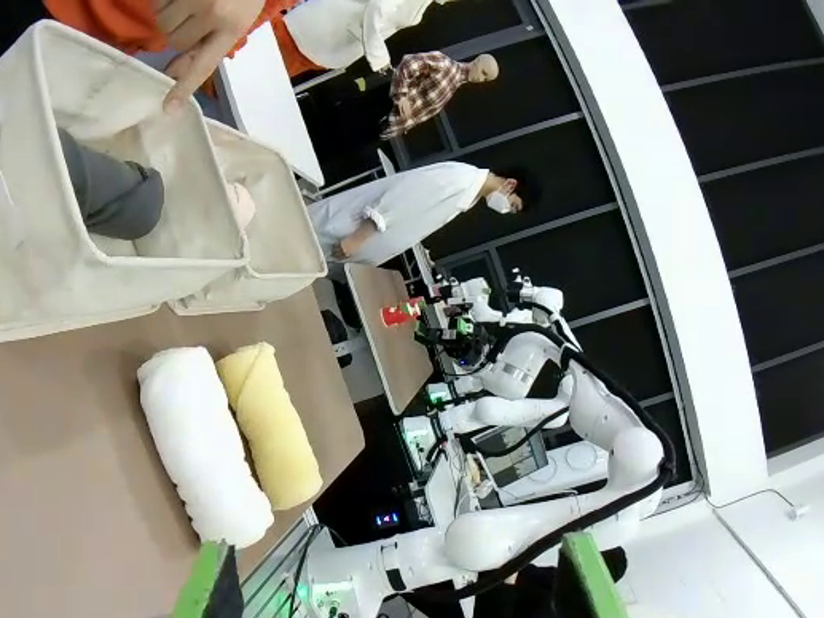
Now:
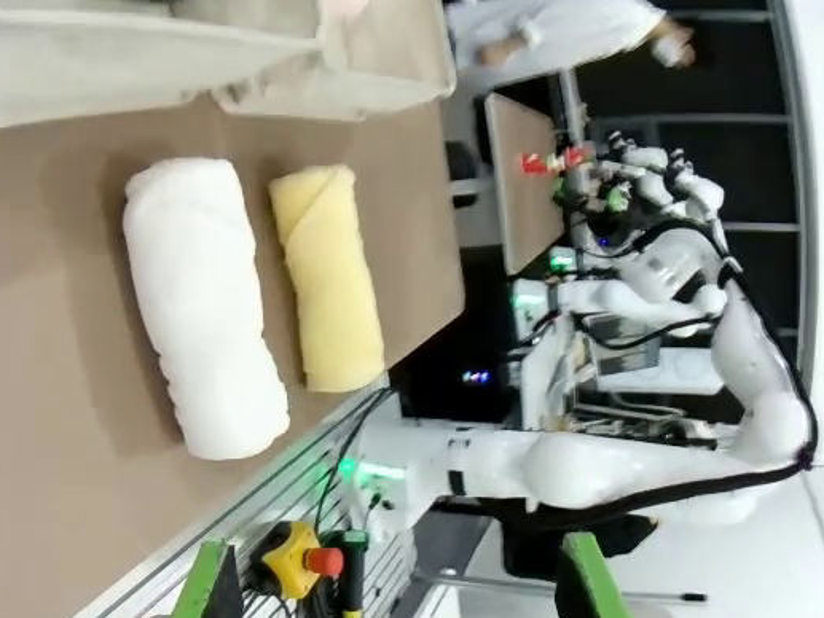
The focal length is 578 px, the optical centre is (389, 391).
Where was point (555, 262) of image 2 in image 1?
[433, 397]
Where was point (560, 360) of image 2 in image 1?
[458, 483]
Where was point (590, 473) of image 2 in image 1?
[498, 537]
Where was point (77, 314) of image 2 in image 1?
[121, 460]
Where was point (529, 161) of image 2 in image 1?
[389, 314]
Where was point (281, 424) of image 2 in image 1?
[268, 520]
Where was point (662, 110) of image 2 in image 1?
[499, 234]
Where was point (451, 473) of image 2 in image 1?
[390, 573]
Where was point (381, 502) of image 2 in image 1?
[338, 615]
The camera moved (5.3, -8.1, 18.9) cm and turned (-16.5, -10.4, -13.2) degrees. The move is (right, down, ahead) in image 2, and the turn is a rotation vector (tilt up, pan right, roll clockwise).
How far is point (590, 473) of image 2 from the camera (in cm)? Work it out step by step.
Same point in image 1: (498, 537)
Lens distortion: too large to triangulate
Estimated depth: about 75.4 cm
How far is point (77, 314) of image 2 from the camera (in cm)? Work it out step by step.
Same point in image 1: (121, 460)
Lens distortion: too large to triangulate
Estimated depth: about 33.3 cm
